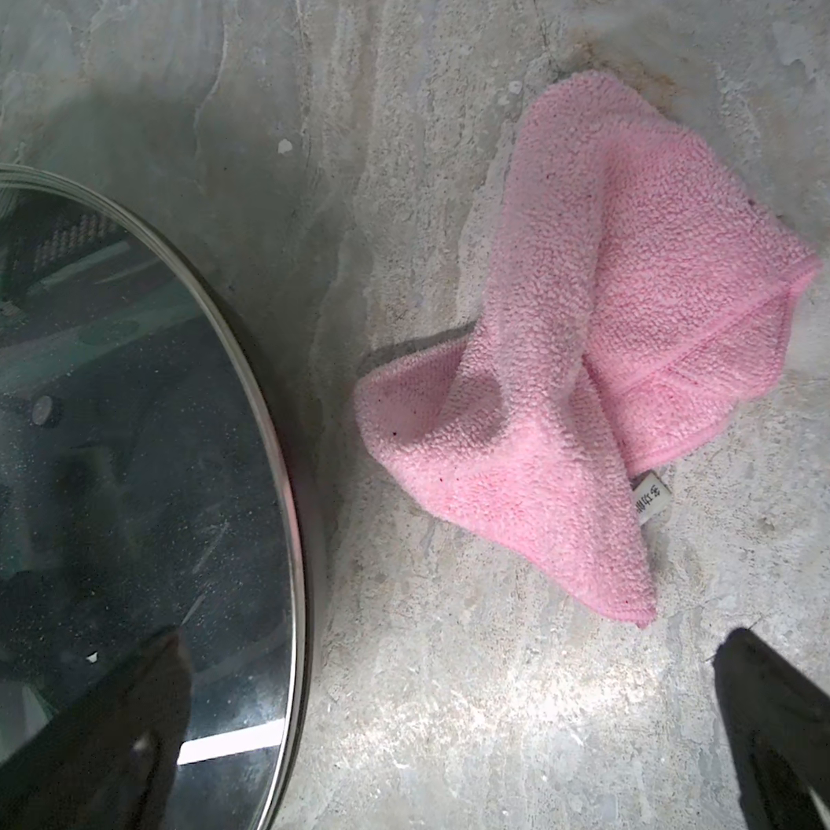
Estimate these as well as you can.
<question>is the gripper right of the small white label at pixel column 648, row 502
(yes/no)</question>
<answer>no</answer>
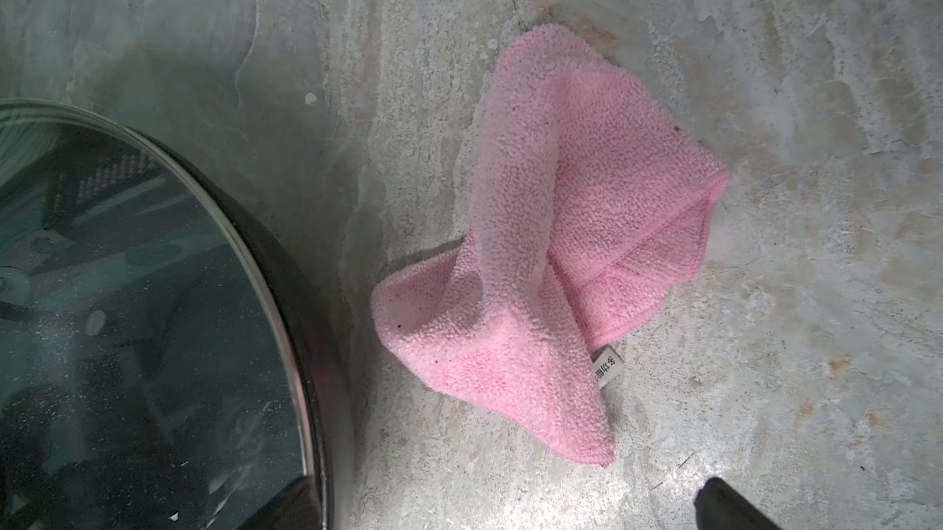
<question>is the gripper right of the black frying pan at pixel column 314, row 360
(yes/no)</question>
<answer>yes</answer>
